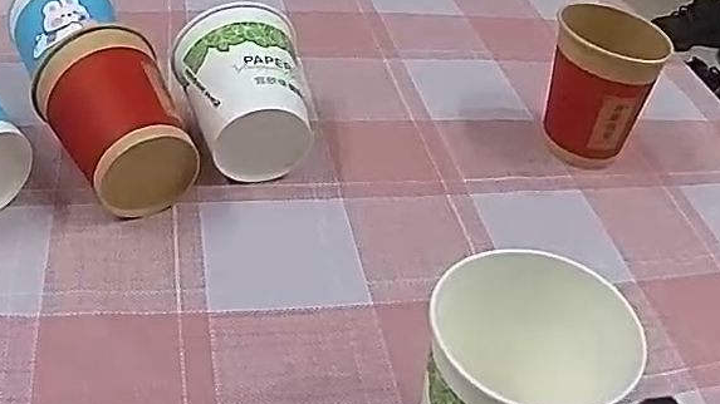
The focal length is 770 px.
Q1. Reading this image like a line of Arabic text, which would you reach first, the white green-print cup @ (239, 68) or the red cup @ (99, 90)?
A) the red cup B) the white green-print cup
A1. B)

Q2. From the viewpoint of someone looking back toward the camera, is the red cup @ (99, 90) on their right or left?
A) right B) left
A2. A)

